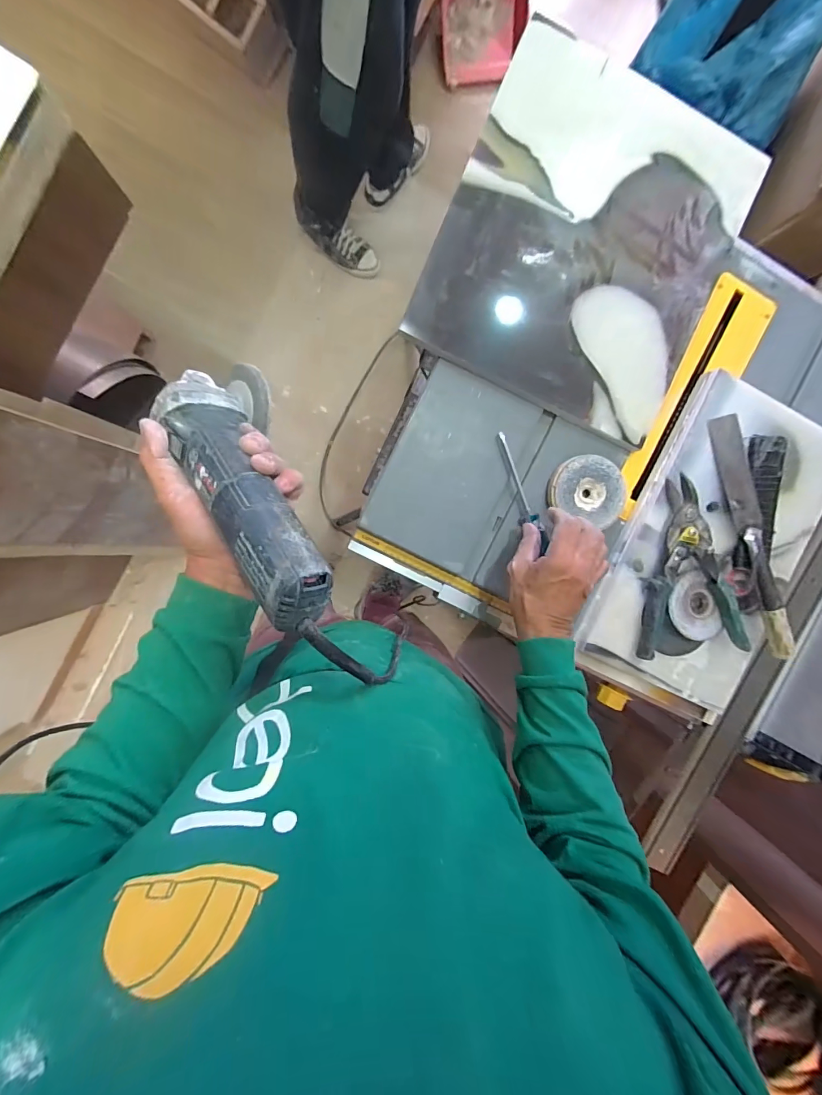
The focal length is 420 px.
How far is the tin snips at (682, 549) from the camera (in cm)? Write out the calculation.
Edges: (679, 475), (695, 646)
Real size ≈ 22.1 cm
Apparent size = √((695 - 679)² + (646 - 475)²) = 172 px
Distance = focal length · real size / apparent size = 420 · 22.1 / 172 = 54.0 cm
